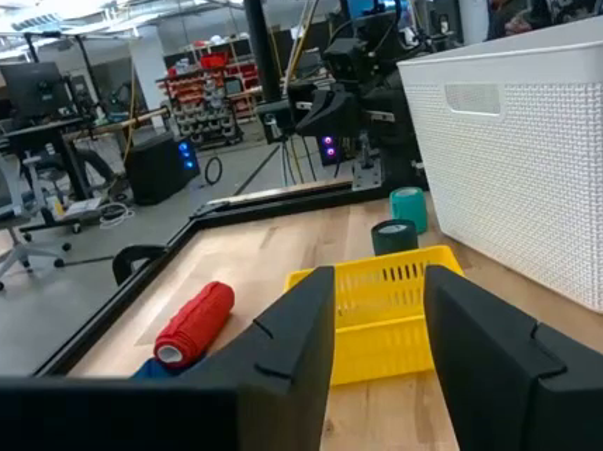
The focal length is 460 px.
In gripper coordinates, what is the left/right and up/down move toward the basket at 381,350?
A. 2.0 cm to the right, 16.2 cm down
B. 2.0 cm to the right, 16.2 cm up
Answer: A.
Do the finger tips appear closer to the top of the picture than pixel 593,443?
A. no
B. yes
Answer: B.
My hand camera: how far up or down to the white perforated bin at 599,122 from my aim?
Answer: 0.4 cm up
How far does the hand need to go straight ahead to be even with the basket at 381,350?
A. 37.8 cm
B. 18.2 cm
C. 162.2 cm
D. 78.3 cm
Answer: B.
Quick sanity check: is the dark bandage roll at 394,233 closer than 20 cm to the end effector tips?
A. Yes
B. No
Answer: B.
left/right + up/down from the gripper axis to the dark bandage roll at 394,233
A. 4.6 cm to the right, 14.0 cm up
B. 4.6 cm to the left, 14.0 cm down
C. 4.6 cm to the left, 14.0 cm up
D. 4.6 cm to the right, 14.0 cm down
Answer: D.
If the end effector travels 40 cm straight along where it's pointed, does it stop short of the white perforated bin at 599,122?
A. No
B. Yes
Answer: A.
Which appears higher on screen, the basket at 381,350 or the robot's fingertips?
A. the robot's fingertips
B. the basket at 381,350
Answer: A.
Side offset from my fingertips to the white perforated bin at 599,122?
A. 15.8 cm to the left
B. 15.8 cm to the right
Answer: B.
